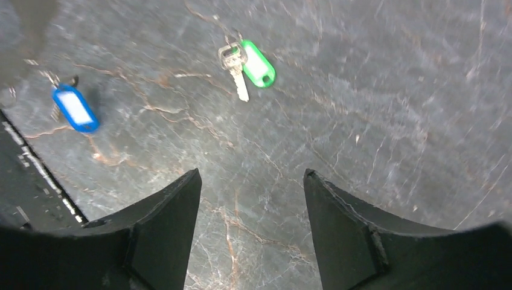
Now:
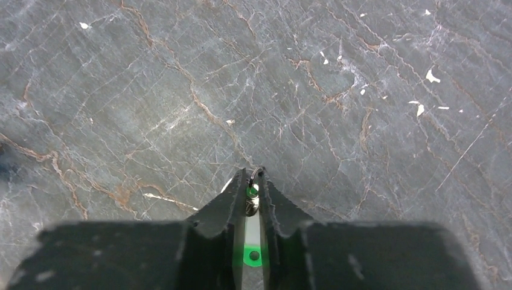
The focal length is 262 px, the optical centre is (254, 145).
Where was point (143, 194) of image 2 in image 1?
[175, 76]
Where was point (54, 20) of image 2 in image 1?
out of view
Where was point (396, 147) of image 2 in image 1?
out of view
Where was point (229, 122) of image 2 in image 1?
[215, 17]
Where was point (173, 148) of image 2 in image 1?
[185, 44]
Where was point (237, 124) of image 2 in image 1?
[221, 17]
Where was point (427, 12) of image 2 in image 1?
out of view
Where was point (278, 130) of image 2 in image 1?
[248, 12]
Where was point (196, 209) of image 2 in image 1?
[210, 76]
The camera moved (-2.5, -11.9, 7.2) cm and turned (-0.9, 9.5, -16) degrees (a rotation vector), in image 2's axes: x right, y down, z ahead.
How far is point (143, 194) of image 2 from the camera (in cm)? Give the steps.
Same point in image 1: (175, 76)
Lens distortion: small
With the camera's turn undone = (175, 76) rotated by (0.9, -9.5, 16) degrees = (150, 41)
Parallax in y = 41 - 194 = -153 px
Pixels from centre = 41 - 145 = -104 px
Depth = (focal length · move down - pixels from centre · move ahead) / parallax = (262 · (-11.9) - (-104) · 7.2) / (-153) = (-3117.8 - (-748.8)) / (-153) = -2369 / (-153) = 15.5 cm
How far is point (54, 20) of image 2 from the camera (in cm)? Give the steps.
Same point in image 1: out of view, so can't triangulate
Depth by eye ≈ 15.6 cm
